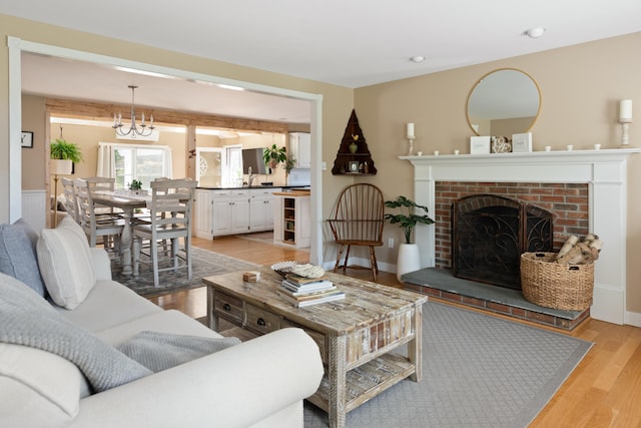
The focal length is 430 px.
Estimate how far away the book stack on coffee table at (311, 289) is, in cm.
234.4
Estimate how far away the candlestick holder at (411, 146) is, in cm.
481.6
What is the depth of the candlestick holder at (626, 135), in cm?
334.8
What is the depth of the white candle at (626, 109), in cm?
329.7
